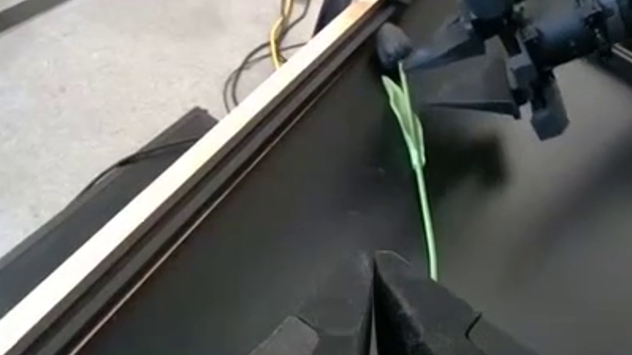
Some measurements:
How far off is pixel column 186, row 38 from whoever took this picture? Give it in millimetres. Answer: 1639 mm
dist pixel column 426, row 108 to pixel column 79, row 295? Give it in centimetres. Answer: 31.9 cm
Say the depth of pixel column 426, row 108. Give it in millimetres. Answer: 465 mm
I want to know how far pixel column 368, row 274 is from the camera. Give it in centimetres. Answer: 9.1 cm
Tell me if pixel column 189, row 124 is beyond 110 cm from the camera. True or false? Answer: false
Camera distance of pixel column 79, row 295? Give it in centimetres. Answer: 29.0 cm
